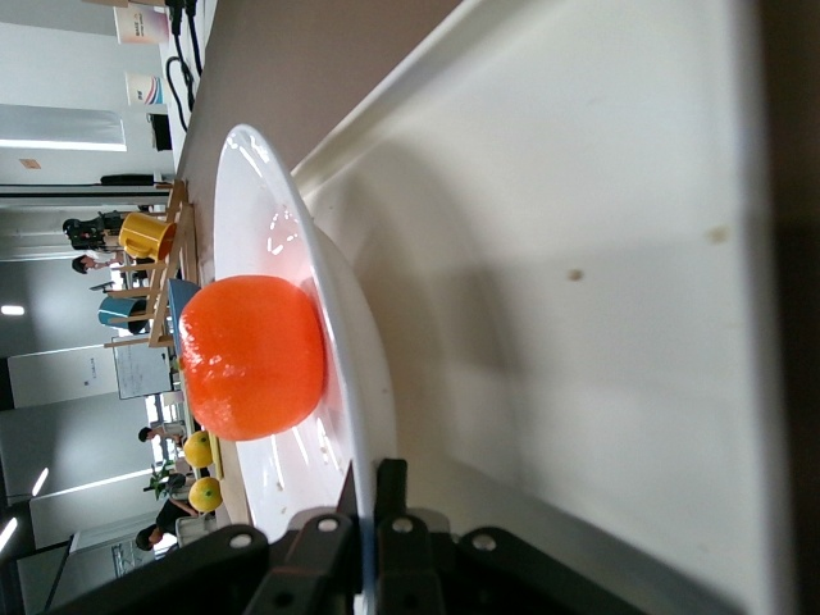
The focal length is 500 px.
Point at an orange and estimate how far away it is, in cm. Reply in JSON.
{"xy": [251, 352], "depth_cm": 19.7}
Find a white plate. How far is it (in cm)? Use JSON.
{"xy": [265, 233], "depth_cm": 24.6}
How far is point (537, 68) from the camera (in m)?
0.118
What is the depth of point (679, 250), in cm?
9.0
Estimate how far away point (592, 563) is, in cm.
12.0
